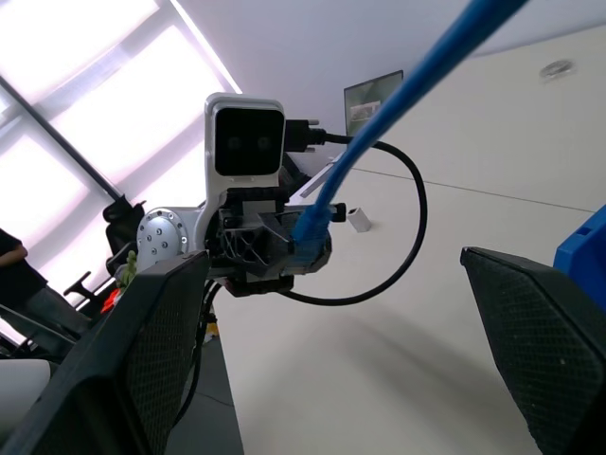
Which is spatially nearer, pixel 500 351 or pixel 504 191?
pixel 500 351

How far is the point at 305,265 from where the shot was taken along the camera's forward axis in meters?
0.185

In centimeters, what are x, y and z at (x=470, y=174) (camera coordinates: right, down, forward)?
(22.1, -6.8, 47.7)

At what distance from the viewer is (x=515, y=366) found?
78mm

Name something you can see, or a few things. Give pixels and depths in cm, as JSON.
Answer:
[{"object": "tiny white boxy coupler", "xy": [359, 219], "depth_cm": 53.1}]

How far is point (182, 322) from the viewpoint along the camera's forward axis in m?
0.080

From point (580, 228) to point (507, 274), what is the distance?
0.181 m

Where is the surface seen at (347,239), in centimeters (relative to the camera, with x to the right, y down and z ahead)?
(7.2, 1.7, 54.8)

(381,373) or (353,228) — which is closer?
(381,373)

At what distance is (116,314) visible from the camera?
6.6 cm

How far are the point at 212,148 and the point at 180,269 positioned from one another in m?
0.141

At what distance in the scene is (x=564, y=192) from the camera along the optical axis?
1.175 ft

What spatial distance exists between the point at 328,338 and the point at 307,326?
4.7 centimetres

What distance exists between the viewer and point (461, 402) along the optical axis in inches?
10.55

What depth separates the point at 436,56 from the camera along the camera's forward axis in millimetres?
65

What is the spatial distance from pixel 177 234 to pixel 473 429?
0.248m

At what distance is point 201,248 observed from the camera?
240 mm

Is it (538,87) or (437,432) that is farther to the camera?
(538,87)
